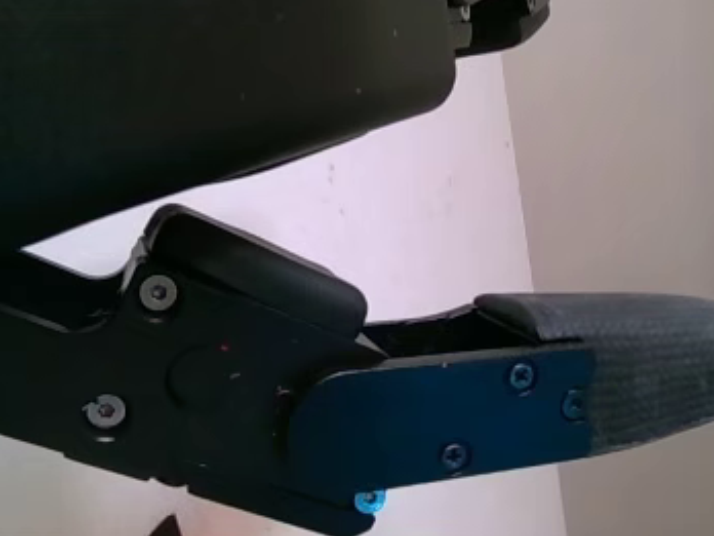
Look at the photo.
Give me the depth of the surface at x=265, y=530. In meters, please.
0.289 m
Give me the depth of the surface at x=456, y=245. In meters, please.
0.479 m
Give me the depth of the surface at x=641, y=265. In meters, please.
0.605 m
